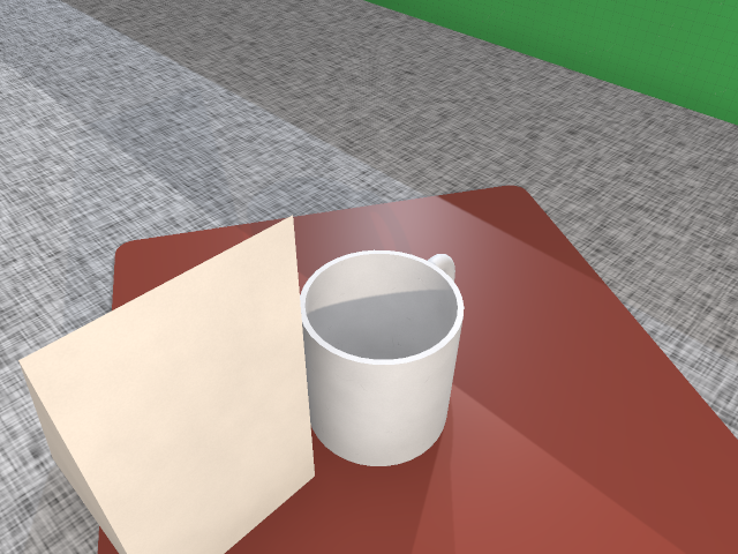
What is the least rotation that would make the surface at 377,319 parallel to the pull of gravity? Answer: 0°
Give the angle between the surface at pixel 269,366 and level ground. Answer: 90°
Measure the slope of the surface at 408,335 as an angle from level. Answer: 90°
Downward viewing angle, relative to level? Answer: 41°
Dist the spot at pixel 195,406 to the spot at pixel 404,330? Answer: 6 inches
